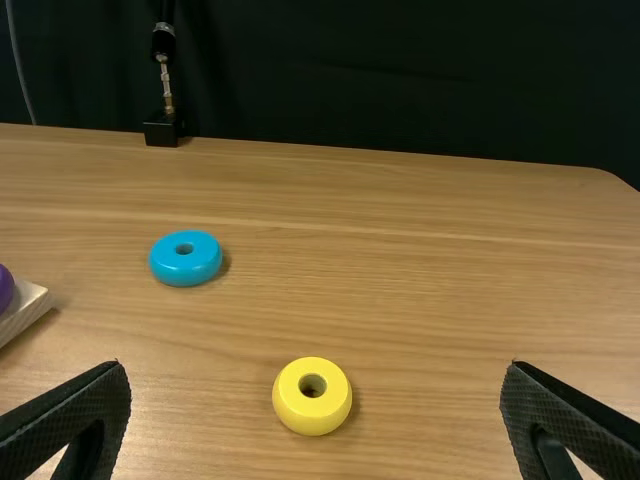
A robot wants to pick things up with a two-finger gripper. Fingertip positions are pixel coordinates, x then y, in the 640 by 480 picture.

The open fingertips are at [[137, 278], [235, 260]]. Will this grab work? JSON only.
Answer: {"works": true}

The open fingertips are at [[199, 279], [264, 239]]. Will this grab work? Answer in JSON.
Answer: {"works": false, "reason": "finger_hits_object"}

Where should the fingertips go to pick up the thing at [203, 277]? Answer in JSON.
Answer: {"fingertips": [[137, 271], [233, 257]]}

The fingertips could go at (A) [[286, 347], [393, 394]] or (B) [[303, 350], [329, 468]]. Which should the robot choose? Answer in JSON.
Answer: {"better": "B", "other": "slips"}

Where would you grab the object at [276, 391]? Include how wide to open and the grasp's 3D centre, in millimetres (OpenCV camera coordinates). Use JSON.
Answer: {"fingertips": [[256, 396], [366, 410]], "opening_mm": 70, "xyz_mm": [-2, 102, 244]}

